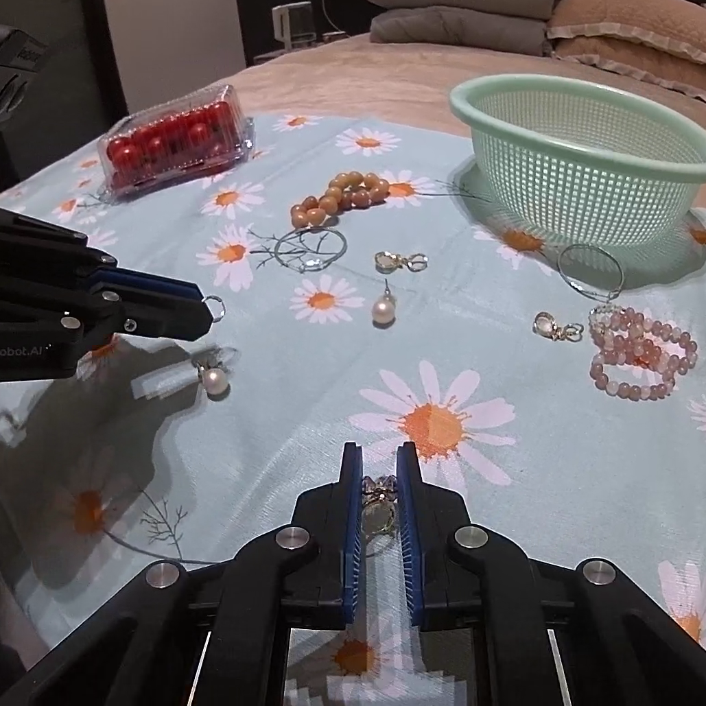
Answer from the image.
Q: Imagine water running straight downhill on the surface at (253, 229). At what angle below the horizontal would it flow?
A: Around 0°
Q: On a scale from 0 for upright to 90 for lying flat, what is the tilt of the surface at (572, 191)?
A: Around 24°
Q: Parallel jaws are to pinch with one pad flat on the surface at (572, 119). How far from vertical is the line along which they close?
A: Around 81°
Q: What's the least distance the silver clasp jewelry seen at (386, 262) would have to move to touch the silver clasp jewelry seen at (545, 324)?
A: Around 71 mm
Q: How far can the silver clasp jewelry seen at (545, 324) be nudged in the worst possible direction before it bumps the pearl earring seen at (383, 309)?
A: Around 72 mm
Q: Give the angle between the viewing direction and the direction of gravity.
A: Around 42°
